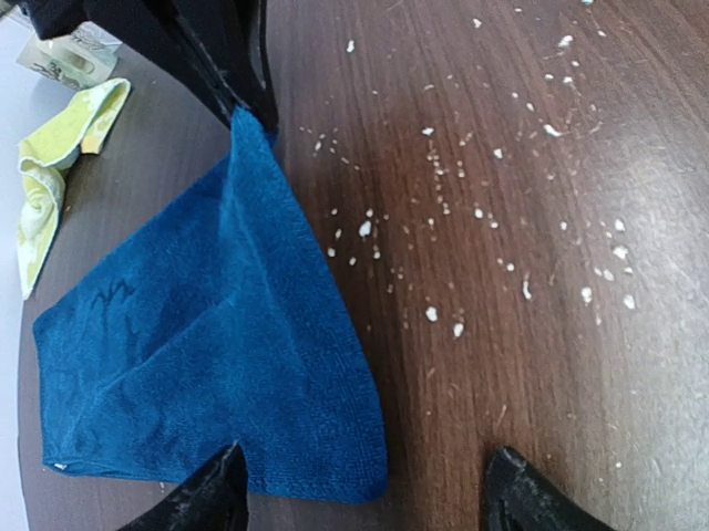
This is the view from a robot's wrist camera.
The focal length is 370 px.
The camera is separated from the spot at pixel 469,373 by 0.11 m.
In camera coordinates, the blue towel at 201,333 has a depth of 0.15 m.
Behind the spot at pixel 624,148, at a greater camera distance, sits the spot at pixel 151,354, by 0.07 m.
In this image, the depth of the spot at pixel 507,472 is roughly 0.08 m.
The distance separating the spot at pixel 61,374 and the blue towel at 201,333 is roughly 0.18 m.
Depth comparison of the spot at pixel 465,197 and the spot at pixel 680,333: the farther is the spot at pixel 465,197.
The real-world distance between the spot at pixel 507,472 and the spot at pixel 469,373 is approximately 0.03 m.
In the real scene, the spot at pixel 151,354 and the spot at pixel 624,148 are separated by 0.22 m, point to point.
